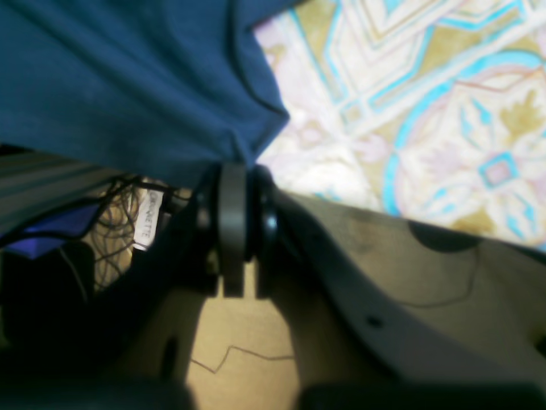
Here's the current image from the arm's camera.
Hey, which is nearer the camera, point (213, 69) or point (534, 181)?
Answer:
point (213, 69)
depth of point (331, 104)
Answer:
around 12.5 centimeters
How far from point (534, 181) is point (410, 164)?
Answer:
around 5.0 centimeters
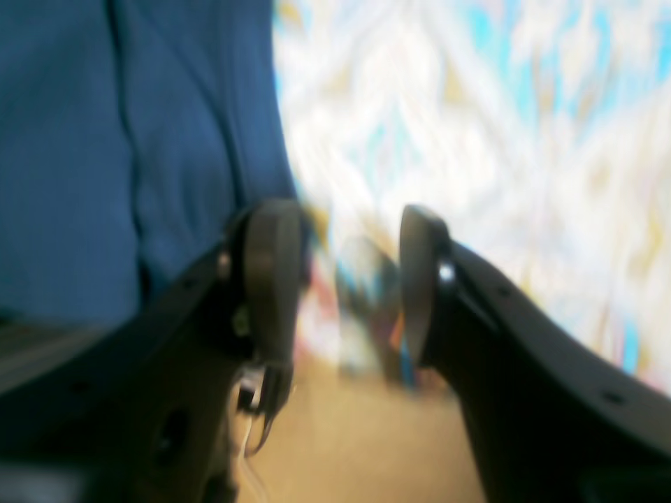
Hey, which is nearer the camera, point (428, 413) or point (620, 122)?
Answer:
point (620, 122)
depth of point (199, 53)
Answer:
around 15.6 centimeters
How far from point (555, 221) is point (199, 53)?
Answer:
around 15.4 centimeters
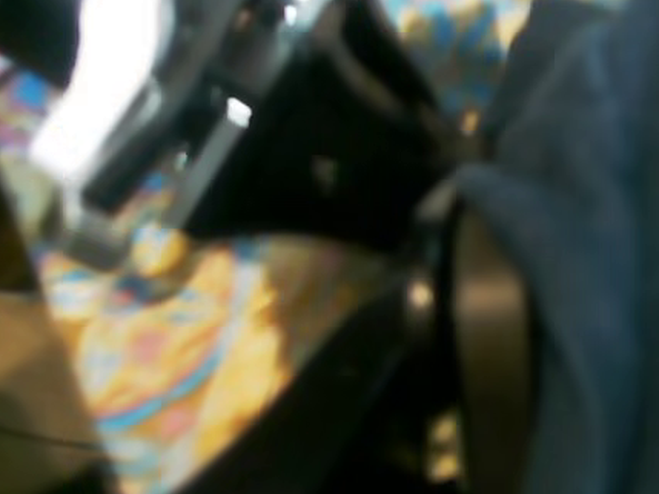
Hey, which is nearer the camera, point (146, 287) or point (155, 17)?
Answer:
point (155, 17)
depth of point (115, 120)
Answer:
around 18.2 centimeters
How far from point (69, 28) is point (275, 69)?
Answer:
around 4.3 centimeters
